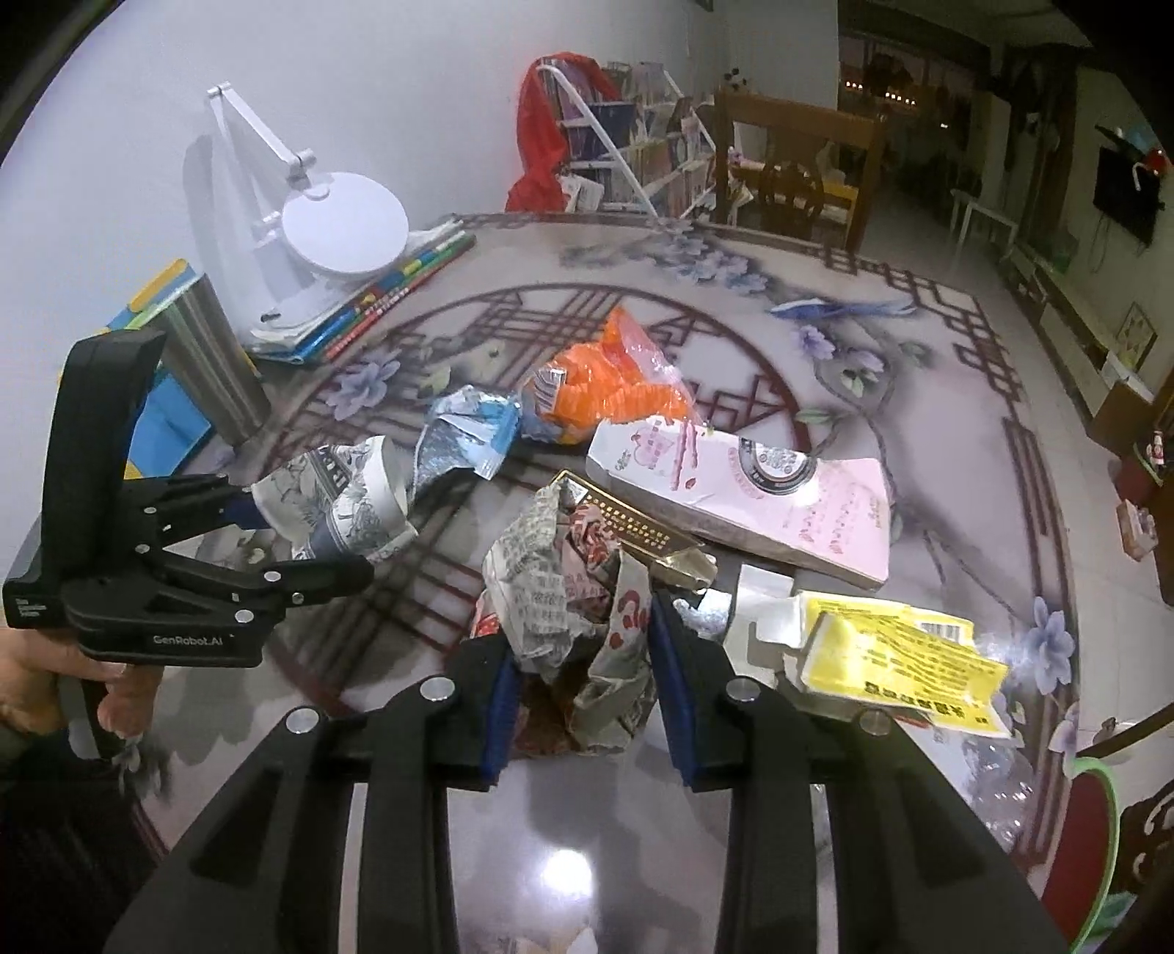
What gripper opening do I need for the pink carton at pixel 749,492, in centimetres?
5.0
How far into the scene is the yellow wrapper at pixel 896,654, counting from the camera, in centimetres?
14.3
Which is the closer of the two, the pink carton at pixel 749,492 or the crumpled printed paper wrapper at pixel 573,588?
crumpled printed paper wrapper
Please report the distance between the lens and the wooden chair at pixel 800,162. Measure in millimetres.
736
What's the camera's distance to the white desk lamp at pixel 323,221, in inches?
14.2
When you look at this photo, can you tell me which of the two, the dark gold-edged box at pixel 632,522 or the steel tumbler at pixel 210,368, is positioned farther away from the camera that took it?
steel tumbler
